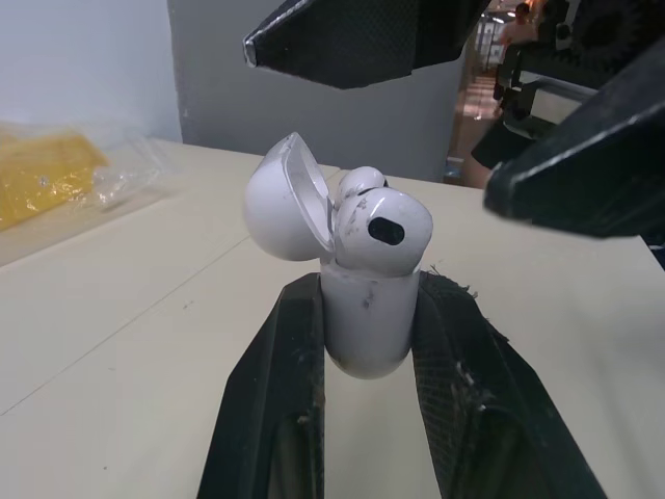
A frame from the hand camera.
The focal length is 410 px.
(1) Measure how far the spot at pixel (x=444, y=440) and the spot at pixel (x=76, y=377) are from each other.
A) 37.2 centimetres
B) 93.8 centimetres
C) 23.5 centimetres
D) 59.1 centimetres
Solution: C
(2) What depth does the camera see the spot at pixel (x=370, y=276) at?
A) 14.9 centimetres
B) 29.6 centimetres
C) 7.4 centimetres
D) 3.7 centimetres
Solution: C
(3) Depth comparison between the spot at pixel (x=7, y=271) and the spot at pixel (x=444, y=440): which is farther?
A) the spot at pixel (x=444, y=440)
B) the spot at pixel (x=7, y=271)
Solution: B
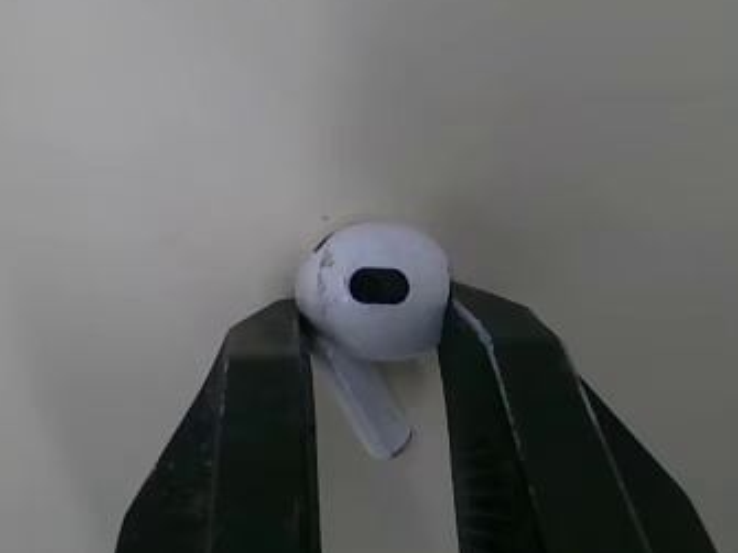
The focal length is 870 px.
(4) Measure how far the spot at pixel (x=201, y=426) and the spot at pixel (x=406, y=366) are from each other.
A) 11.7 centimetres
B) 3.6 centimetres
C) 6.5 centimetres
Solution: B
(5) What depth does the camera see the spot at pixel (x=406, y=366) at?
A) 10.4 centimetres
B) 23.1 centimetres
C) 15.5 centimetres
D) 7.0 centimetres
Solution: A
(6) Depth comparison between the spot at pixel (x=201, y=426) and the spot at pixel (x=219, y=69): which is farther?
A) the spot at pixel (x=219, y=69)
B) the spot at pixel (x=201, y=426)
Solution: A
